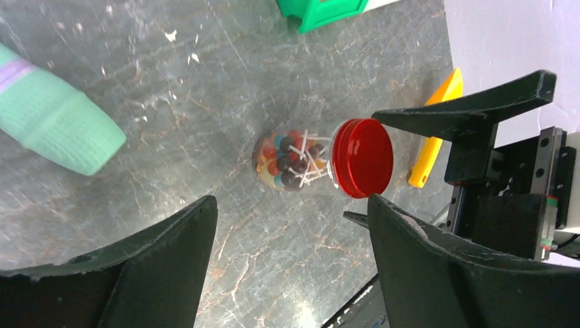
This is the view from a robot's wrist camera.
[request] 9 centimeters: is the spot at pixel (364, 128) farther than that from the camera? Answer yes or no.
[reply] Yes.
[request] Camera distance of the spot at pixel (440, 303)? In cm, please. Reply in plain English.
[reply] The estimated depth of the spot at pixel (440, 303) from the camera is 7.4 centimeters.
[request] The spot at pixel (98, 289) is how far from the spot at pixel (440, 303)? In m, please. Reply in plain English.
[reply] The direct distance between the spot at pixel (440, 303) and the spot at pixel (98, 289) works out to 0.078 meters.
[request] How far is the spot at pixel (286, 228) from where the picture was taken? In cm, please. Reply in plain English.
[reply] From the lens, the spot at pixel (286, 228) is about 33.0 centimeters away.
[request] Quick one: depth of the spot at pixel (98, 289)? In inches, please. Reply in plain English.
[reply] The z-distance from the camera to the spot at pixel (98, 289) is 2.3 inches.
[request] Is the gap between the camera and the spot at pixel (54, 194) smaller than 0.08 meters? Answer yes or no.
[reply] No.
